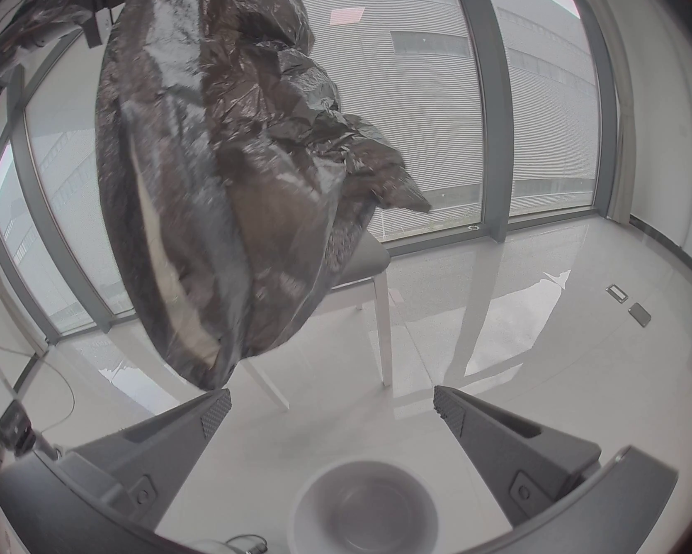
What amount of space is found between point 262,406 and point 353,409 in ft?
0.985

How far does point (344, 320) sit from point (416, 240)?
652 millimetres

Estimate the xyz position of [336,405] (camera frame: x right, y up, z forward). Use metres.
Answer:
(-0.023, -0.385, 0.583)

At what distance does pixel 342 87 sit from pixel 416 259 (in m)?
0.934

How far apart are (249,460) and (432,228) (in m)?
1.384

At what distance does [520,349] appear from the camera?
599 millimetres

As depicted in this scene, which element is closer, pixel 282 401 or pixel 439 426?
pixel 439 426

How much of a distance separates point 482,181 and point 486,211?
0.590ft

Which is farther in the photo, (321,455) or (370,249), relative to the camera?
(321,455)

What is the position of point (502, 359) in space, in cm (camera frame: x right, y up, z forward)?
(51.8, -26.2, 59.1)

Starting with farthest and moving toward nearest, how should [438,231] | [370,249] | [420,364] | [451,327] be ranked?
[438,231]
[451,327]
[420,364]
[370,249]

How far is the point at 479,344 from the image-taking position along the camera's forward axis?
66.0 cm

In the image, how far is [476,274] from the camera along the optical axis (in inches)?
37.72

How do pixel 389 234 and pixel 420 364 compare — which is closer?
pixel 420 364

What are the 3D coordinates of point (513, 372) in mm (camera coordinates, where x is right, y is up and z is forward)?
(531, -292, 541)

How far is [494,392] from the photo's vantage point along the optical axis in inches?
20.21

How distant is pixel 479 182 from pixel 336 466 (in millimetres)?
1454

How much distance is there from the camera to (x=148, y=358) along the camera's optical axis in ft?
2.700

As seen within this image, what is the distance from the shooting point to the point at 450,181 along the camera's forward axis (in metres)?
1.102

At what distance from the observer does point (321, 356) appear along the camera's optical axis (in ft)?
2.452

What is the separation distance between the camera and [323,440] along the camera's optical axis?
49.7cm

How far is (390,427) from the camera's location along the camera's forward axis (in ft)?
1.657

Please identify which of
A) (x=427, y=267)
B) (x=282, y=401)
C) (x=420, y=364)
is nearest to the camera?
(x=282, y=401)
